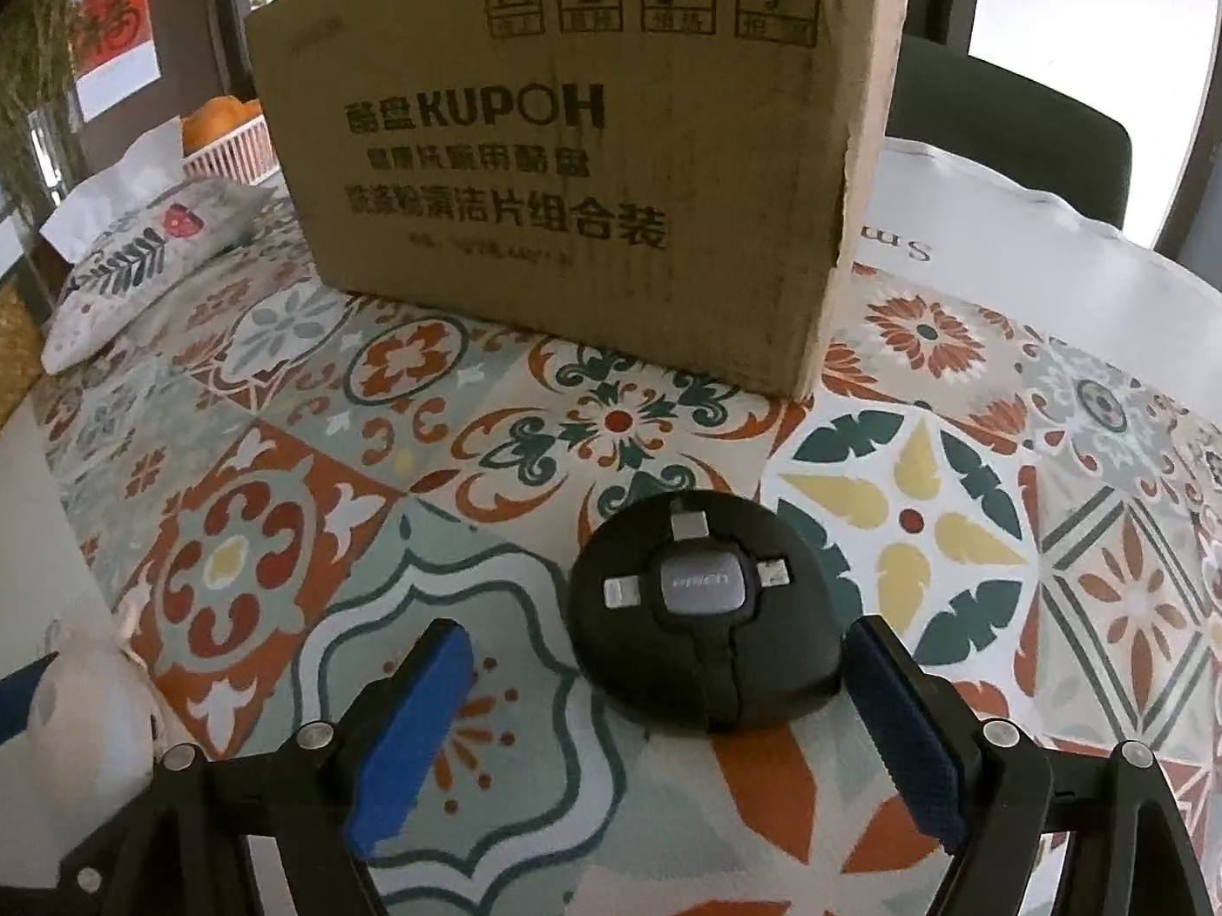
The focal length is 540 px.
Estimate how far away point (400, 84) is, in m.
0.117
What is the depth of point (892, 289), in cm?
21.6
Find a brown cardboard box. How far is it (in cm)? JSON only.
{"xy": [600, 112], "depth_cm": 11.0}
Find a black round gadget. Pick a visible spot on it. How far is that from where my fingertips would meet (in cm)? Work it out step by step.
Where the fingertips would meet: pixel (658, 626), depth ≈ 12.9 cm
Black round gadget: pixel (701, 619), depth ≈ 9.6 cm
Ahead = object depth - fingertip depth = 9.6 - 12.9 = -3.3 cm
Right of the fingertips ≈ 0.7 cm
Down from the fingertips ≈ -1.1 cm
Total distance = √(ahead² + right² + down²) = √((-3.3)² + 0.7² + (-1.1)²) = 3.5 cm
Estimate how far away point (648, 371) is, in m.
0.177
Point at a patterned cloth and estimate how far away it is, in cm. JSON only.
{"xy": [314, 470], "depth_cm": 15.2}
